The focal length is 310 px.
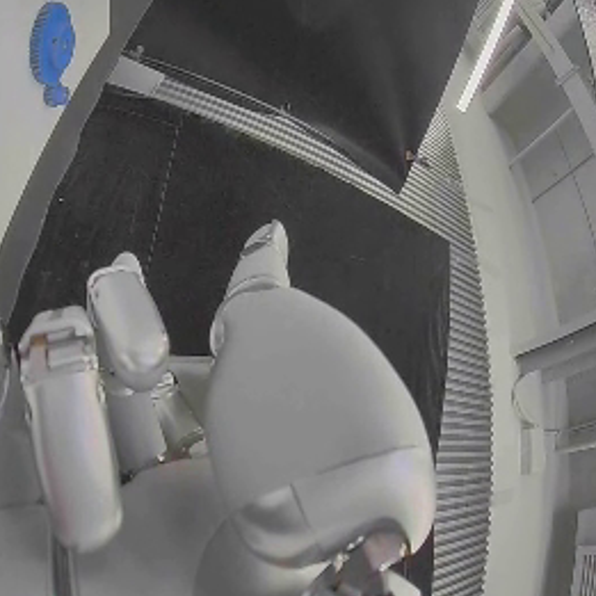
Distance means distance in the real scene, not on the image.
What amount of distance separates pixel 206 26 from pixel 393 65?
684 mm

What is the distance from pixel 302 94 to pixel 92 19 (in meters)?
0.882

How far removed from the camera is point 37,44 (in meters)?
0.152

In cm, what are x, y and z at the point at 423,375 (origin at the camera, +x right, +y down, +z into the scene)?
(46.5, 22.6, 110.3)

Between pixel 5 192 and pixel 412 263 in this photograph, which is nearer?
pixel 5 192

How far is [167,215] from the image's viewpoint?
0.798 metres

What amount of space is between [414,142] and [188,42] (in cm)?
95.2

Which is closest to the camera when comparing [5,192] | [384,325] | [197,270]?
[5,192]

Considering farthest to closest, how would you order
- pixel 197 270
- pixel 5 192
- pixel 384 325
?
1. pixel 384 325
2. pixel 197 270
3. pixel 5 192

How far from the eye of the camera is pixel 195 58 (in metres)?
0.860

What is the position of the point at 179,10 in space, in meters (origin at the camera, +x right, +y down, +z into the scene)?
(-0.337, -0.735, 0.759)

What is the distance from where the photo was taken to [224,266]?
0.847 m

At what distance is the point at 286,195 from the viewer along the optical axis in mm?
987

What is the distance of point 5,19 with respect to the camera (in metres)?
0.110

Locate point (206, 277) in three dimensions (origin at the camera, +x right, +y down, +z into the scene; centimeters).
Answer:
(-24.8, -4.5, 81.8)

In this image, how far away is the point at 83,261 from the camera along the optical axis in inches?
25.96

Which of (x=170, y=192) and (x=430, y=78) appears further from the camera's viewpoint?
(x=430, y=78)

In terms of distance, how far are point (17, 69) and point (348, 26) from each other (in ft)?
3.464

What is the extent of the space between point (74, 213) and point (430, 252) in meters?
1.289

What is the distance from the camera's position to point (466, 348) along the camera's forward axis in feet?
4.192

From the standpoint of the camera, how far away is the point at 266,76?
960mm

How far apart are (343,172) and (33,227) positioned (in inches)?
42.95

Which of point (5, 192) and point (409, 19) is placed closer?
point (5, 192)
